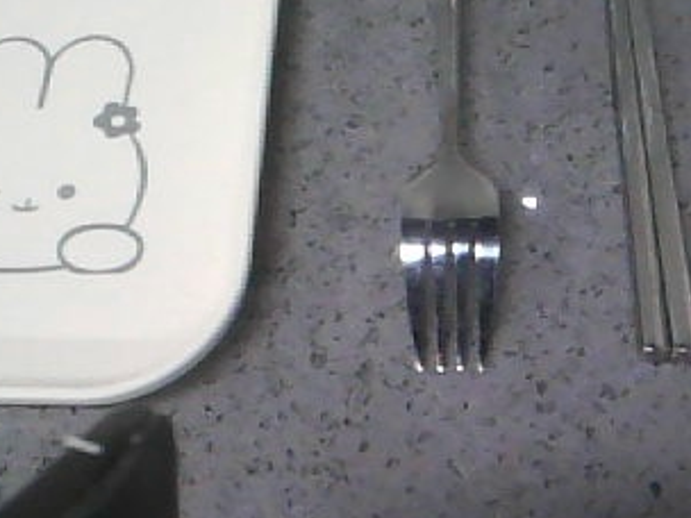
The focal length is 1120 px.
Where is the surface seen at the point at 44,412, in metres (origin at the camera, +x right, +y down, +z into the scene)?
(-0.069, 0.035, 0.269)

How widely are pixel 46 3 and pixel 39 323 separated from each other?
0.316 feet

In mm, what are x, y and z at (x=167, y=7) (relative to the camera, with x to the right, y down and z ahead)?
(-50, -70, 312)

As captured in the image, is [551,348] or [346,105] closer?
[551,348]

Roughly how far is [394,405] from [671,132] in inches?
4.00

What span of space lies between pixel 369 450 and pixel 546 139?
0.303ft

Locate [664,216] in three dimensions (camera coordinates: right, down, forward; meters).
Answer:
(0.079, -0.010, 0.273)

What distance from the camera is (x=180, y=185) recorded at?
288 millimetres

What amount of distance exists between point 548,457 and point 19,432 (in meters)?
0.12

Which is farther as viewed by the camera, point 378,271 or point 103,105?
point 103,105

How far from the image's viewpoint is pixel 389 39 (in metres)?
0.30

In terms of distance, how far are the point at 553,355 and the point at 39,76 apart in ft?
0.51

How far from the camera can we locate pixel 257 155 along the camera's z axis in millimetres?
280

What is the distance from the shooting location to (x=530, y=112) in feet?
0.95

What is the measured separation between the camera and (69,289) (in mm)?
279

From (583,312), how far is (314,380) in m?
0.07

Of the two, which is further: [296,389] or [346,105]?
[346,105]

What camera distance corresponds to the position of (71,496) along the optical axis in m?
0.10

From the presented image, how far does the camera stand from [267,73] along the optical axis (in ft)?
0.95

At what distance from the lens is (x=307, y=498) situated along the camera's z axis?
0.26 metres

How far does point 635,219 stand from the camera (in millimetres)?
274
